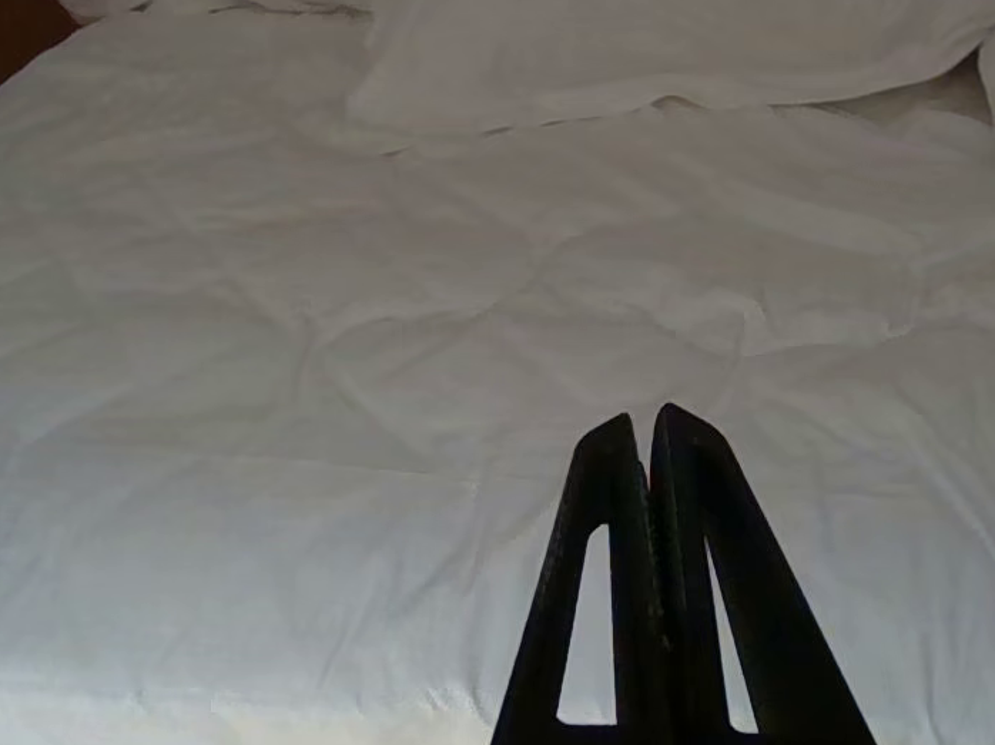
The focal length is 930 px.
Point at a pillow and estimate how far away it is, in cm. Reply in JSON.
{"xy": [521, 42], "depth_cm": 90.1}
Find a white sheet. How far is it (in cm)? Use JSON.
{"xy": [114, 430], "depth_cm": 60.0}
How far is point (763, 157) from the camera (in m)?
0.848
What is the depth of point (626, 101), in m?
0.916
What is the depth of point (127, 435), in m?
0.595
